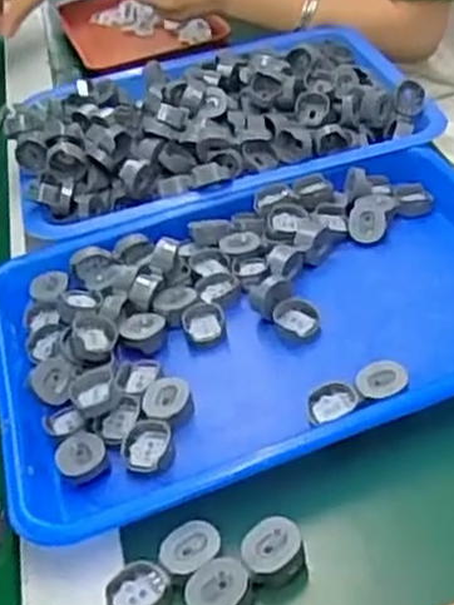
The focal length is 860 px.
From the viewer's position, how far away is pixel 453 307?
0.51 metres

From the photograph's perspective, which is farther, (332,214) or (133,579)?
(332,214)

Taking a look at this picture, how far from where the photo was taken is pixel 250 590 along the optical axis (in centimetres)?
40.2

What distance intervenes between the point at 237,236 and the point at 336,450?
0.666 ft

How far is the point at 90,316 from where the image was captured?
0.54m

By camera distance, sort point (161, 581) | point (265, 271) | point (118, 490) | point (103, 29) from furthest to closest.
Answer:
point (103, 29) → point (265, 271) → point (118, 490) → point (161, 581)

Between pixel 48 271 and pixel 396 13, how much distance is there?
0.45 metres

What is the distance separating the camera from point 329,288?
1.797 feet

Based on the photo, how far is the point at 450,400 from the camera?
439 mm

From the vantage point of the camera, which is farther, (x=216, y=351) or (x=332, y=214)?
(x=332, y=214)

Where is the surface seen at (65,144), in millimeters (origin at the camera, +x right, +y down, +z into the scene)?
(-118, -117, 639)

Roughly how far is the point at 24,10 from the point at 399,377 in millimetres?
642

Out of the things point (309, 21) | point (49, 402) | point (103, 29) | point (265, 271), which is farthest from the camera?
point (103, 29)

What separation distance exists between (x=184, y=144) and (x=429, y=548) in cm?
36.1

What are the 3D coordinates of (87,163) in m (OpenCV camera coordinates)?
(-0.103, -0.104, 0.644)

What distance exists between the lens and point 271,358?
514mm

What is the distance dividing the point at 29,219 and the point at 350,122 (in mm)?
249

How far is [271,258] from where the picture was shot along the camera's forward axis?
0.56 m

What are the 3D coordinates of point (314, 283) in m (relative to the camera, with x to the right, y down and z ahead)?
(0.056, -0.012, 0.553)

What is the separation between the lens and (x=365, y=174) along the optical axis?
0.62 m

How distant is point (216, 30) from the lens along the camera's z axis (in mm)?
901

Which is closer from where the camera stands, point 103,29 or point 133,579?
point 133,579

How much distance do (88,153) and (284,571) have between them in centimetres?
35.6
